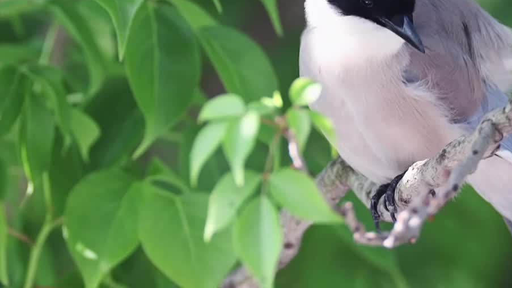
What's the grasp width for the green leaf near [162, 68], in mm? Just the number.

25

